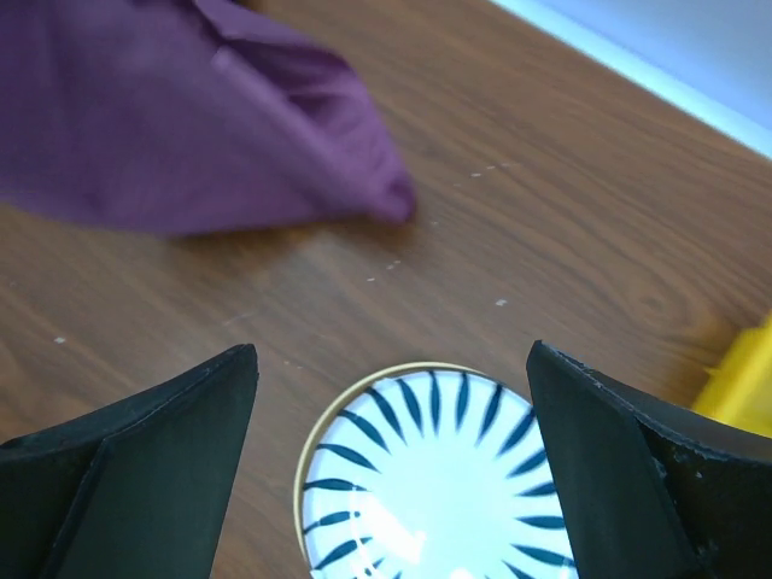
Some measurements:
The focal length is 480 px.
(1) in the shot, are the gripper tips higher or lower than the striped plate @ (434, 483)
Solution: higher
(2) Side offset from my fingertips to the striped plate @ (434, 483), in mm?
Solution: 30 millimetres to the right
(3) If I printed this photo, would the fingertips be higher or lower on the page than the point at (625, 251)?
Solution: lower
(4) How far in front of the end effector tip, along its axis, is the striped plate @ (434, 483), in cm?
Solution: 3.5 centimetres
